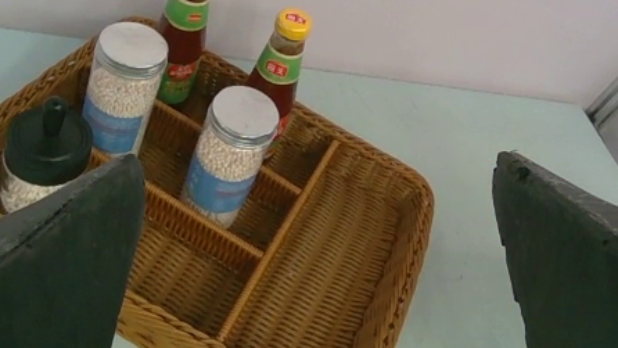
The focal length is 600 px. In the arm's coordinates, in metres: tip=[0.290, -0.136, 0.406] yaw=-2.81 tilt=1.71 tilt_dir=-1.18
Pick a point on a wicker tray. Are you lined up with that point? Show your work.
Wicker tray: at (266, 304)
Going straight down, the gripper lands: below the picture
Error right in the picture ~ 0.089 m
Error up in the picture ~ 0.180 m
Picture right, in the arm's axes = (cos(yaw), sin(yaw)) = (cos(-2.81), sin(-2.81)) = (-0.946, -0.326)
Picture up, in the arm's axes = (-sin(yaw), cos(yaw)) = (0.326, -0.946)
Move = error right * picture right + error up * picture up = 0.089 * (-0.946, -0.326) + 0.180 * (0.326, -0.946) = (-0.026, -0.199) m
Goal = tip + move = (0.290, -0.136) + (-0.026, -0.199) = (0.264, -0.335) m
Length of the move = sqrt((-0.026)**2 + (-0.199)**2) = 0.201 m
Lined up (within 0.02 m)? 0.201 >= 0.02, so no
